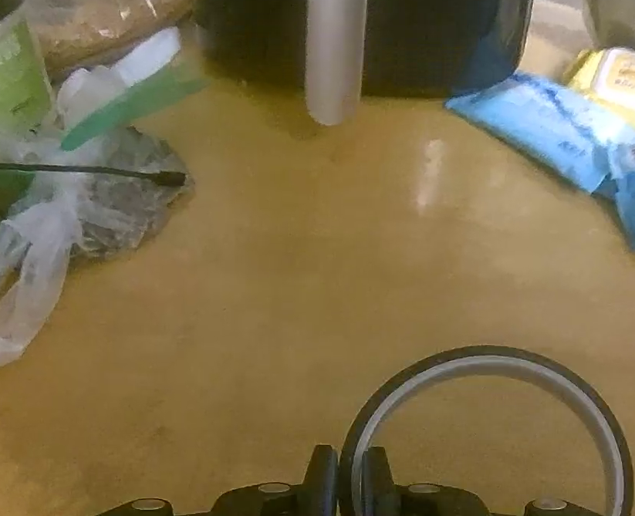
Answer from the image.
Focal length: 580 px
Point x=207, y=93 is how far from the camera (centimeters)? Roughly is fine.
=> 41 centimeters
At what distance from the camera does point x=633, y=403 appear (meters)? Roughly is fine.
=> 0.24 meters
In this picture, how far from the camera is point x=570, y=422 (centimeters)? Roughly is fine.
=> 24 centimeters
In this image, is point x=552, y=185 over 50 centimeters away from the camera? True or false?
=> False
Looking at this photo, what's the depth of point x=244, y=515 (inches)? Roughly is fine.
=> 3 inches
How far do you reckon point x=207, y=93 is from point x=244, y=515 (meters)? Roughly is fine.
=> 0.37 meters
